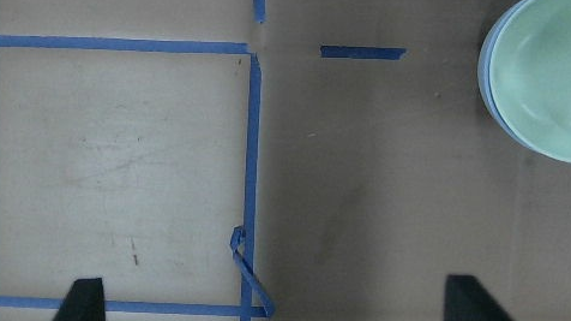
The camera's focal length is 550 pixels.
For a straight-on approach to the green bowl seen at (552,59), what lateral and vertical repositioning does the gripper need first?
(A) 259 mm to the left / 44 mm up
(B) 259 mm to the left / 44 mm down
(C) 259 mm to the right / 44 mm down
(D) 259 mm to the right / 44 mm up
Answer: (D)
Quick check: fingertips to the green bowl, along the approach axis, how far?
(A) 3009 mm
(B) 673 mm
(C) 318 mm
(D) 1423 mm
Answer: (C)
